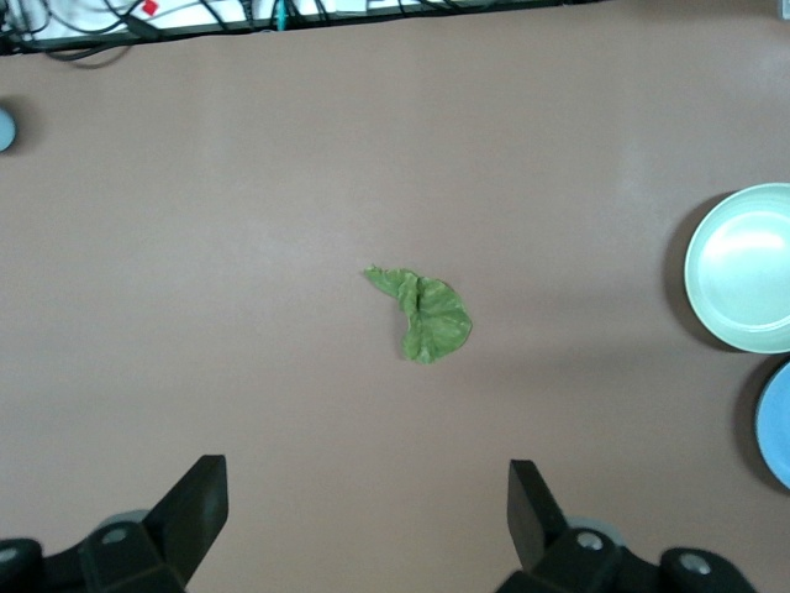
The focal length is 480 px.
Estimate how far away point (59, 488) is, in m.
0.644
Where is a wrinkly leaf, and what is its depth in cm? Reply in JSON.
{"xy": [440, 324], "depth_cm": 59.4}
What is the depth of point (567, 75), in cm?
58.2
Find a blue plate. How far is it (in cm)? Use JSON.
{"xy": [772, 420], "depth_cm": 57.2}
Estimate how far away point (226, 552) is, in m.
0.636
